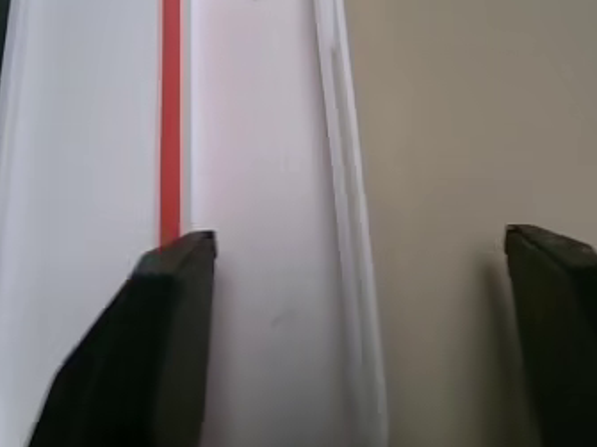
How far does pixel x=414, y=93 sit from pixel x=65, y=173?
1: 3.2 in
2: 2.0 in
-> 1
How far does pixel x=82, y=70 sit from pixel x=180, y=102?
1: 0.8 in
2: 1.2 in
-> 2
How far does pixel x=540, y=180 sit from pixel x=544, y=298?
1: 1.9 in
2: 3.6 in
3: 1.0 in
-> 1
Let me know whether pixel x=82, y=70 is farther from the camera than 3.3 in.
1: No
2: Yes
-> 2
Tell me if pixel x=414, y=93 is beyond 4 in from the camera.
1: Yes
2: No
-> 1
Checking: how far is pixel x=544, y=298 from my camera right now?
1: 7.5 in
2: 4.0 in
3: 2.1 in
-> 2
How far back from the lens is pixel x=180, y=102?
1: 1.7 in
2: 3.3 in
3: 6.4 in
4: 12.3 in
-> 3
